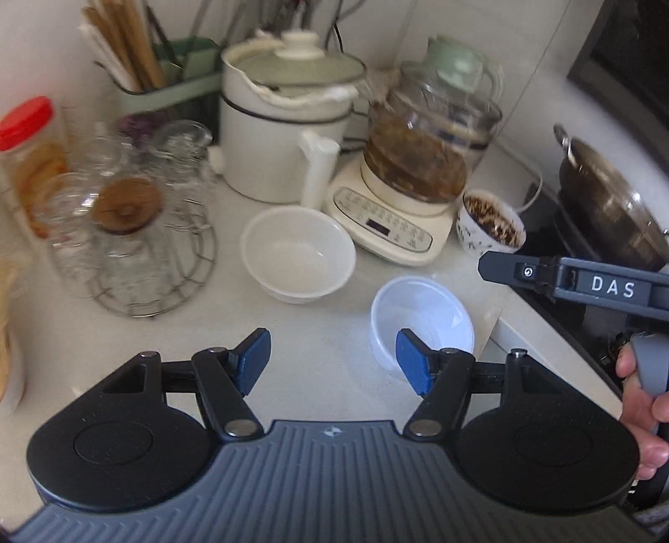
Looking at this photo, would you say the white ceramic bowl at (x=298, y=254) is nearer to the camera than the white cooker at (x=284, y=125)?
nope
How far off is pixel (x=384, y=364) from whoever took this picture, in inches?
around 11 inches
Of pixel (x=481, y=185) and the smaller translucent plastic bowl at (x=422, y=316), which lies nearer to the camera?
the smaller translucent plastic bowl at (x=422, y=316)
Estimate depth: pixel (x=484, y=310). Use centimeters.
around 39 centimeters
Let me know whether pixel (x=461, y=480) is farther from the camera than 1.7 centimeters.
yep
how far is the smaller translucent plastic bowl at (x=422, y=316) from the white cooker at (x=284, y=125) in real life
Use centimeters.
around 27 centimeters
